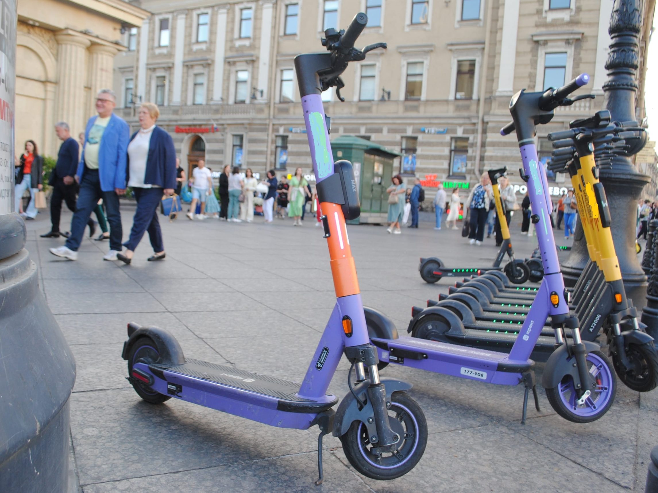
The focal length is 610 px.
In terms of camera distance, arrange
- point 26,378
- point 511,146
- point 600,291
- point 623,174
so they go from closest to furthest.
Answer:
1. point 26,378
2. point 600,291
3. point 623,174
4. point 511,146

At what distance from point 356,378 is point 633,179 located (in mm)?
4652

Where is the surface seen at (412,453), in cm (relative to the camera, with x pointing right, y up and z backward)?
(31, -76, -226)

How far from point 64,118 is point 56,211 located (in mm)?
8855

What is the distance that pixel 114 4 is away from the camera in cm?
1762

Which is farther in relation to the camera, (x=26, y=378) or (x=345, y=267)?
(x=345, y=267)

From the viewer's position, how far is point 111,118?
7.27 metres

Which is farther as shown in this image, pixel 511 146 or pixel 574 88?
pixel 511 146

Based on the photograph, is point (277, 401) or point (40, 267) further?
point (40, 267)

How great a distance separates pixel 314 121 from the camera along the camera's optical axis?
2388 millimetres

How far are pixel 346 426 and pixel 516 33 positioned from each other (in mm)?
31405

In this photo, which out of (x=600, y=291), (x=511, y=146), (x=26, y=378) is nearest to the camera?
(x=26, y=378)

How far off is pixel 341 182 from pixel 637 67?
207 inches

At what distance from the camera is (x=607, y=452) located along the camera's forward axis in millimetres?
2761

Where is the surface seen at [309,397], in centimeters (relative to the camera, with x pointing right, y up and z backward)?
(-8, -59, -239)

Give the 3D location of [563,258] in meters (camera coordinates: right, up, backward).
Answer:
(3.78, -0.20, -9.94)

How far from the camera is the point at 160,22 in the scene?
41.1 meters

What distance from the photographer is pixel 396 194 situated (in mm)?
17745

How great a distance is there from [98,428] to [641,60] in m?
48.8

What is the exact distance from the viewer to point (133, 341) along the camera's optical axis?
2964mm

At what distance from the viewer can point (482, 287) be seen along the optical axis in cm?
499

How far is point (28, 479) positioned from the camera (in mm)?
1503

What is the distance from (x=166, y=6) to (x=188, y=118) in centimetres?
798
